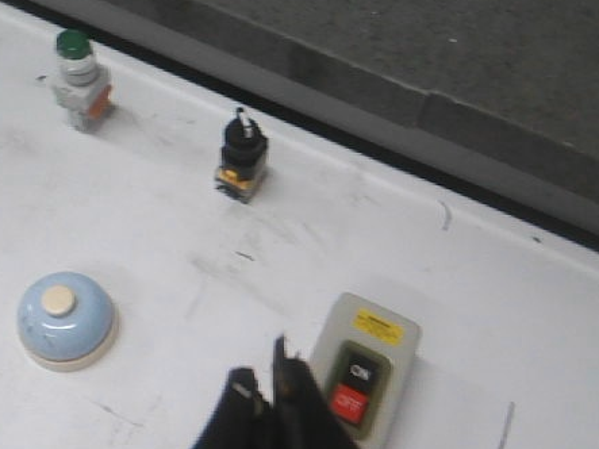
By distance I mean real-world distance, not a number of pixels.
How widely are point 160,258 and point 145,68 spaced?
0.187 meters

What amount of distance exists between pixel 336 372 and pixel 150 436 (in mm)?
123

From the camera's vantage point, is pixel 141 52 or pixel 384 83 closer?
pixel 384 83

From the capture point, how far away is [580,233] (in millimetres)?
533

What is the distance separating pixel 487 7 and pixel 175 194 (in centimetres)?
27.6

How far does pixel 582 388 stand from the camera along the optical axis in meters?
0.466

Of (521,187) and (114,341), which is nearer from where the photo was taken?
(114,341)

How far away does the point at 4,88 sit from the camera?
0.534m

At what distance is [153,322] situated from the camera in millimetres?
446

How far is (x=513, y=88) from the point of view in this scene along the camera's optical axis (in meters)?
0.475

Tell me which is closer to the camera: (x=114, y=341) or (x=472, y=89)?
(x=114, y=341)

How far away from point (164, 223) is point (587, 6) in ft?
1.207

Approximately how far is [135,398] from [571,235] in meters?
0.349

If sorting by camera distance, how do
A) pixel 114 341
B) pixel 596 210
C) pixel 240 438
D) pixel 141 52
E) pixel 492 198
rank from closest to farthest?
pixel 240 438 < pixel 114 341 < pixel 596 210 < pixel 492 198 < pixel 141 52

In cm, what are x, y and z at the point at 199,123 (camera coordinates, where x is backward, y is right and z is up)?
(-54.2, -8.2, 8.3)

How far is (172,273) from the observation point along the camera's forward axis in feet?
1.534

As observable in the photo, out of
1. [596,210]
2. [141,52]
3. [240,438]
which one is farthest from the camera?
[141,52]

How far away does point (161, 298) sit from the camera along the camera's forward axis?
45.6cm

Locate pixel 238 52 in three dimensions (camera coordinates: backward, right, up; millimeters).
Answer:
(-508, -47, 131)

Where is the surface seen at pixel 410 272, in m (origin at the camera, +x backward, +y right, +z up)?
(-0.495, 0.081, -0.035)

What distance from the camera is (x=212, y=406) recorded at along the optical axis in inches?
16.61

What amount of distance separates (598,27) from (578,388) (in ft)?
0.884

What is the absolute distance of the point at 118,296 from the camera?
452 millimetres
